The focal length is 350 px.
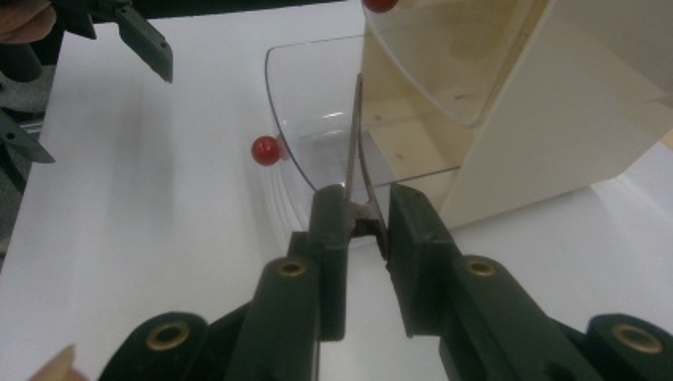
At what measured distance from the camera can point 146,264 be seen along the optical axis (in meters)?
0.216

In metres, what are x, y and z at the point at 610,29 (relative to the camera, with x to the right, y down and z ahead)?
(0.095, -0.056, 0.118)

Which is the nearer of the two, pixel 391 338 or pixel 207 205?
pixel 391 338

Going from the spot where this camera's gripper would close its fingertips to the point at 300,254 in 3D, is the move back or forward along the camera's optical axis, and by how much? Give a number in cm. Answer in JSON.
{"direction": "back", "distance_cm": 3.2}

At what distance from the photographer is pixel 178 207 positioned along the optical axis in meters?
0.241

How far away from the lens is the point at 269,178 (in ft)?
0.851

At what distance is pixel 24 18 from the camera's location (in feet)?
0.644

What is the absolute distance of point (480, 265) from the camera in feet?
0.231

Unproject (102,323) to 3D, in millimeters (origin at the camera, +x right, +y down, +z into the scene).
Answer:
(-132, 75, 194)

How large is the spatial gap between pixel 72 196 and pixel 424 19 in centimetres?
25.7

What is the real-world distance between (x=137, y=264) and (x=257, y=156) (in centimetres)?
10.5

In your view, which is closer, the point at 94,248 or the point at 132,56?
the point at 94,248

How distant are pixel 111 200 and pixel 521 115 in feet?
0.848

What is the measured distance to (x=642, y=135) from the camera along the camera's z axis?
0.202 metres

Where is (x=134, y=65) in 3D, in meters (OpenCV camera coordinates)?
(-0.196, -0.121, 0.333)

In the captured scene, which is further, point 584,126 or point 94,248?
point 94,248

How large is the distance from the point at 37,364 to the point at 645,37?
316mm

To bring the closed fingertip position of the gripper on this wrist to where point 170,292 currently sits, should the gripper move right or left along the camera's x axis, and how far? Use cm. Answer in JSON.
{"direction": "left", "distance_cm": 10.8}

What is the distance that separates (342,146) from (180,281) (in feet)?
0.496

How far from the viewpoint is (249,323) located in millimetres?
55

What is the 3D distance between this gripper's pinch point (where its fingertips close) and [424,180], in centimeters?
6.0

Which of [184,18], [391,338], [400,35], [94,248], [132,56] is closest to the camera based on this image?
[400,35]

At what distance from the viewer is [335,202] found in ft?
0.304

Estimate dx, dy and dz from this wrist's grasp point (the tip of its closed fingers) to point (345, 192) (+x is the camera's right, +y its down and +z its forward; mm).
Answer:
(-6, -6, -11)

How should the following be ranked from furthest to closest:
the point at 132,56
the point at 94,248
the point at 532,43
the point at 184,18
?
1. the point at 184,18
2. the point at 132,56
3. the point at 94,248
4. the point at 532,43

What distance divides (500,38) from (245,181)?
7.55 inches

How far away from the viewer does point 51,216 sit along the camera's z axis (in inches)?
9.15
